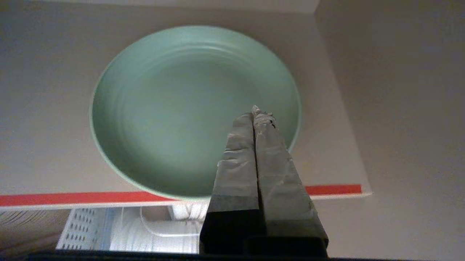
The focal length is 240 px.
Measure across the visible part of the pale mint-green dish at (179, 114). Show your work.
True size ≈ 20.5 cm
Endpoints: (105, 160), (275, 56)
Size in pixels = √((275 - 105)² + (160 - 56)²) = 199 px
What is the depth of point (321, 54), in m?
0.311
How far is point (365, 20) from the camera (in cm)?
22.8
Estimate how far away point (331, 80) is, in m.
0.289
